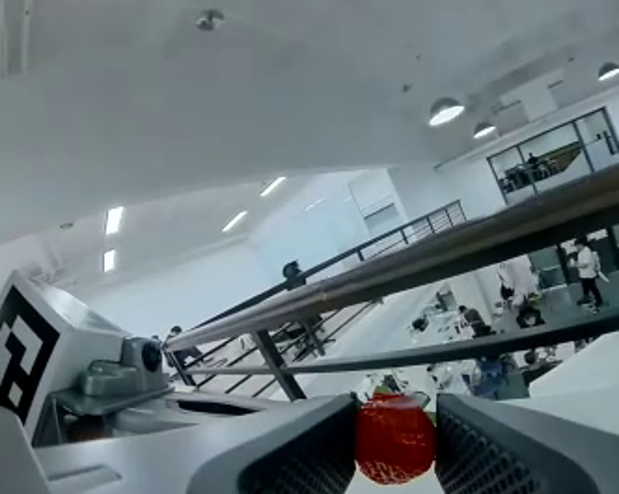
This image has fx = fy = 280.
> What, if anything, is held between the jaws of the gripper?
A red strawberry-like object
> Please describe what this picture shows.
The picture shows a tilted view from a gripper camera of a bright, white-walled interior with metal railings, ceiling lights and people in a work area below, with a red object between the gripper's dark jaws.
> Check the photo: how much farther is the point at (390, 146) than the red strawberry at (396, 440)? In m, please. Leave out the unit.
4.69
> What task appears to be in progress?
The gripper appears to be picking up or carrying a small red object.
